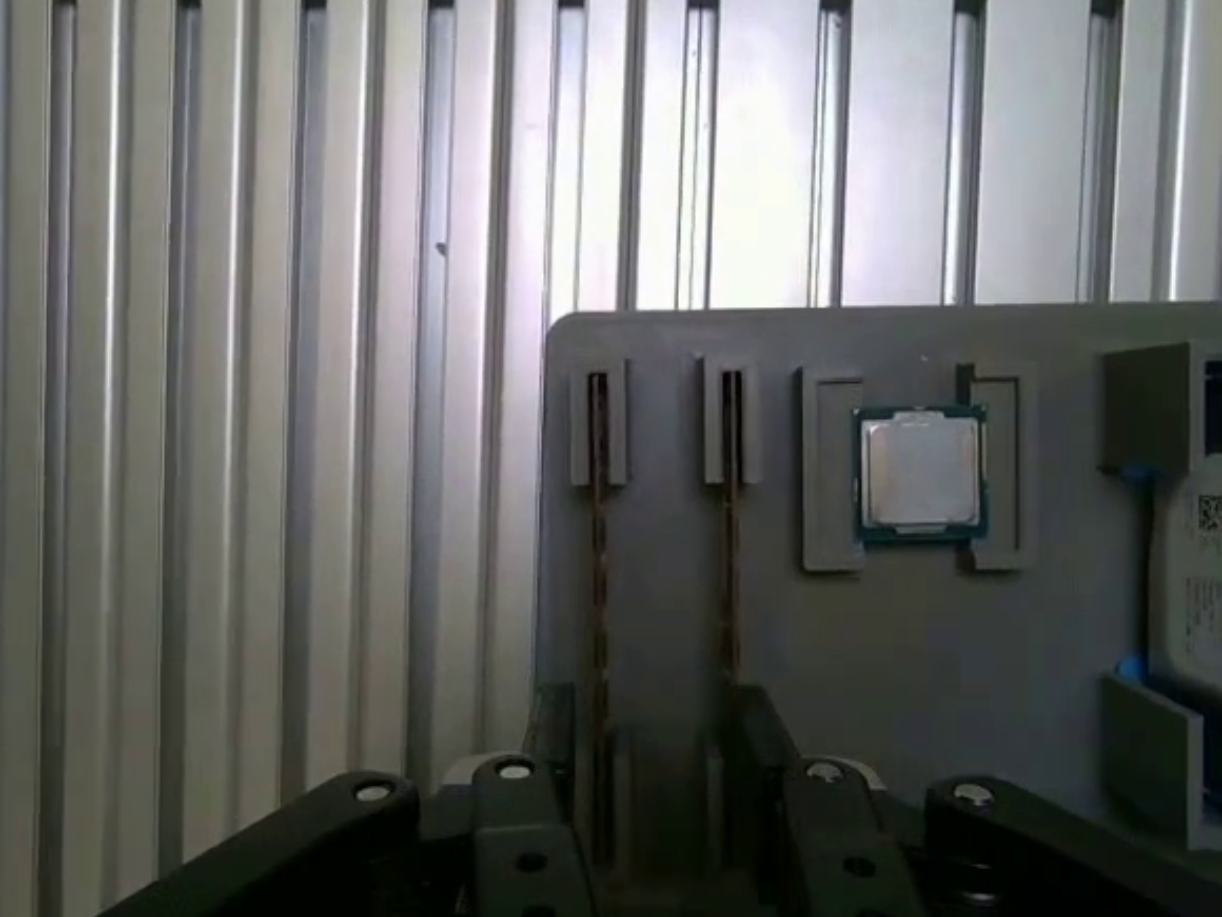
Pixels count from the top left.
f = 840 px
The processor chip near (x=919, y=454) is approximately 0.034 m in width.
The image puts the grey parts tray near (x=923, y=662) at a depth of 0.241 m.
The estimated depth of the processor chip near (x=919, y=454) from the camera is 0.228 m.
